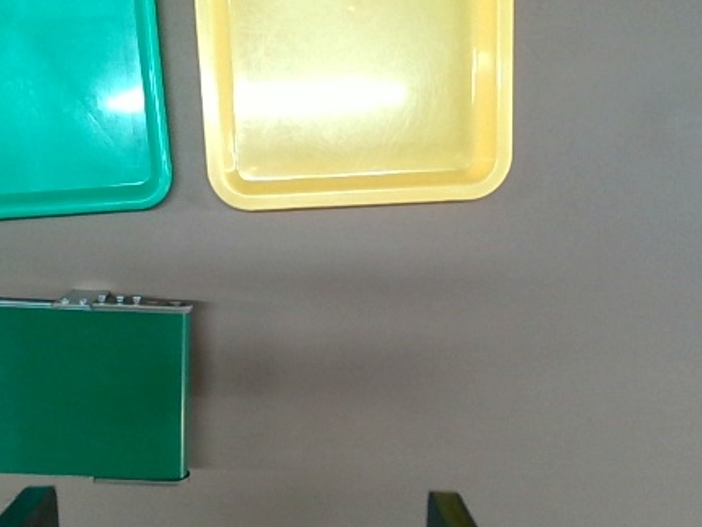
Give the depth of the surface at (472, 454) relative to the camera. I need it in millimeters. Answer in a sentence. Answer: The distance between the lens and the surface at (472, 454) is 630 millimeters.
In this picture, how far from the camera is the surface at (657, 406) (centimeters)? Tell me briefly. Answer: The surface at (657, 406) sits 64.2 centimeters from the camera.
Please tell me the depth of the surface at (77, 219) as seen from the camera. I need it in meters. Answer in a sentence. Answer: The distance from the camera to the surface at (77, 219) is 0.552 meters.
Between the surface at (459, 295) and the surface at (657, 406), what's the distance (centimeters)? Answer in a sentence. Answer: A straight line from the surface at (459, 295) to the surface at (657, 406) would be 23.1 centimeters long.
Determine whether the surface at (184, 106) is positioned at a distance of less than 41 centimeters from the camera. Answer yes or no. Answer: no
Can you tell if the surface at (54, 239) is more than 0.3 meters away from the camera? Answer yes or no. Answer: yes
